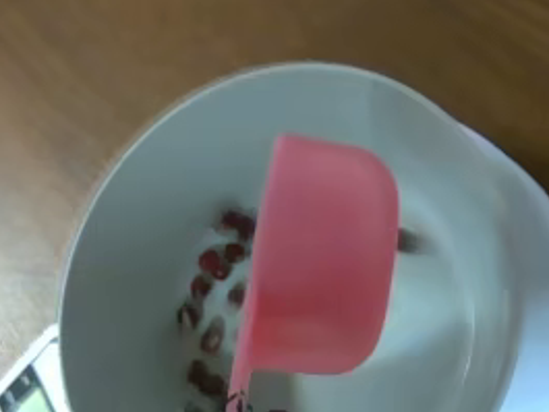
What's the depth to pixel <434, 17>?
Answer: About 0.269 metres.
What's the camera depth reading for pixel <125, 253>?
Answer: About 0.200 metres.
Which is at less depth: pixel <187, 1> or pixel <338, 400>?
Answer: Pixel <338, 400>.
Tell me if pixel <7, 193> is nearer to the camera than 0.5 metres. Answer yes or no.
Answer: Yes.
